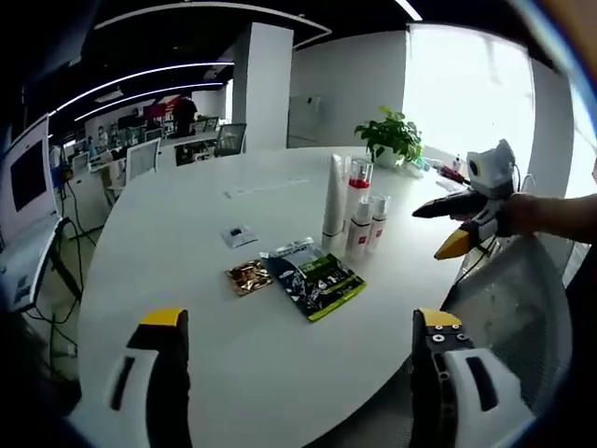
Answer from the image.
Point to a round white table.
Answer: column 187, row 280
